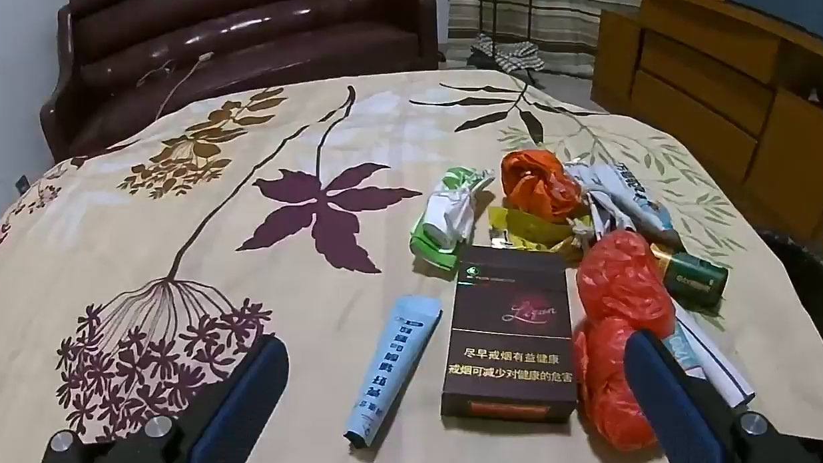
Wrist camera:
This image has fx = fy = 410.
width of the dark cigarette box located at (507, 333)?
5.3 centimeters
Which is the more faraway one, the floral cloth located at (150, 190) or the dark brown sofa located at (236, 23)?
the dark brown sofa
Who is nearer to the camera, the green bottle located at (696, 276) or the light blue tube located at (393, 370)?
the light blue tube
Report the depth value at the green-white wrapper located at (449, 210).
23.3 centimeters
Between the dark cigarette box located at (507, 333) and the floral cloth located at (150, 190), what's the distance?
33.9 centimeters
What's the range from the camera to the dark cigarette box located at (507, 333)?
17.2 centimeters
